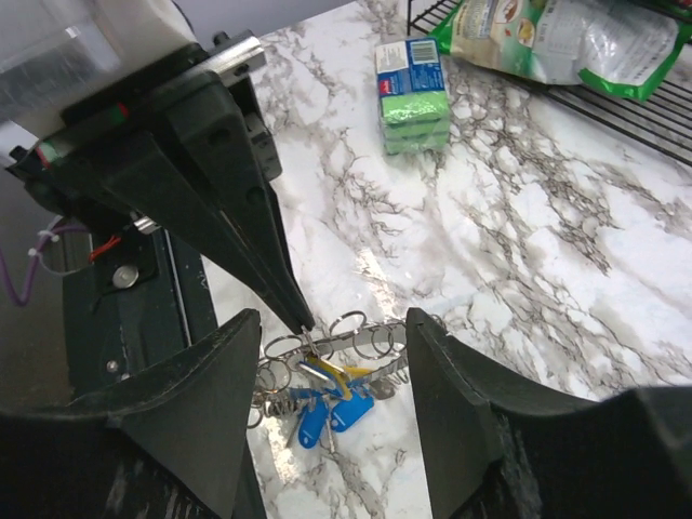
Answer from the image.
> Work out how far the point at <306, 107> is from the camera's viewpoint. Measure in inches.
22.5 inches.
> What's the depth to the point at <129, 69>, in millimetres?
125 millimetres.
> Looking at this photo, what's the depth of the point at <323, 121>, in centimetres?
55.5 centimetres.
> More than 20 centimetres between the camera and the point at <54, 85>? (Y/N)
N.
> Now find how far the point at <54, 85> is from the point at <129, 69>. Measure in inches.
0.8 inches.
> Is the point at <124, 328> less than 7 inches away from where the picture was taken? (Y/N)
N.
